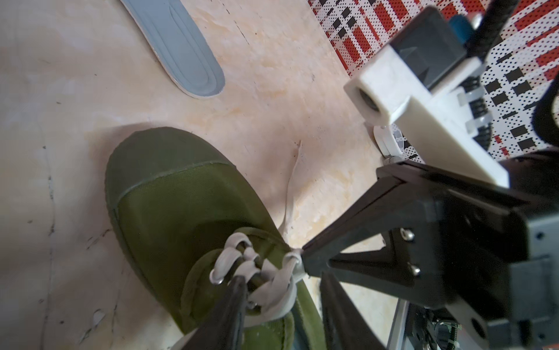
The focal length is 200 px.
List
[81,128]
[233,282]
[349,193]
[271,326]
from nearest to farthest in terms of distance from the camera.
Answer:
1. [233,282]
2. [271,326]
3. [81,128]
4. [349,193]

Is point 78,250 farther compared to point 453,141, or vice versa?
point 78,250

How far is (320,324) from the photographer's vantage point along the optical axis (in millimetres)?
163

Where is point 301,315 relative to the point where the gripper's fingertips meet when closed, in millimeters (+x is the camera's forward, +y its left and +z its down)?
(52, -14, 49)

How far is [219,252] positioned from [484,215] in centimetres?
13.8

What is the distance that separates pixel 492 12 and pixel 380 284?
0.14 metres

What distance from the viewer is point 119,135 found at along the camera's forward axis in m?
0.16

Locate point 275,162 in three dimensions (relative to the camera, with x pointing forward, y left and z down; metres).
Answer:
(0.257, 0.009, -0.013)

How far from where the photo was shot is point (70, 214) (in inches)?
5.01

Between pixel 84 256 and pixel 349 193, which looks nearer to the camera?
pixel 84 256

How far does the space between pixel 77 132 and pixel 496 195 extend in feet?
0.84

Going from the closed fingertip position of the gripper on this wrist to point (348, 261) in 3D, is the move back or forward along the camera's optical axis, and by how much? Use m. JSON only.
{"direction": "forward", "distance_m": 0.036}

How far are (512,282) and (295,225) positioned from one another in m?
0.18

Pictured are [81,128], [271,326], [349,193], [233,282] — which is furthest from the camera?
[349,193]

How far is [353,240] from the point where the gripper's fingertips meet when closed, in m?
0.05

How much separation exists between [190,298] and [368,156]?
0.43 m

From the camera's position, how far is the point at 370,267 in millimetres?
126

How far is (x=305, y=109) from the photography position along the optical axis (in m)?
0.35

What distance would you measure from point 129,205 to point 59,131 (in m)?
0.08

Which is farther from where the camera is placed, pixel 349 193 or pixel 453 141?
pixel 349 193

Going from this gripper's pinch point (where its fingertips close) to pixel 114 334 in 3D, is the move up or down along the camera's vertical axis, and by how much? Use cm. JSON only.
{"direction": "down", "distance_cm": 4.3}

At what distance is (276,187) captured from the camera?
244mm

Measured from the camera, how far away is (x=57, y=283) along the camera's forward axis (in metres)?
0.11

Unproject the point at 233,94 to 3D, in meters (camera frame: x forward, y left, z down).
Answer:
(0.253, 0.063, -0.095)

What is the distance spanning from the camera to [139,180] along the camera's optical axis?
124 mm

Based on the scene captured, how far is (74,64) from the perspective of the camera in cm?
15.7

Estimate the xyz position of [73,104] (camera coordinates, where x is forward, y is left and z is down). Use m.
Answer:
(0.147, 0.158, -0.048)
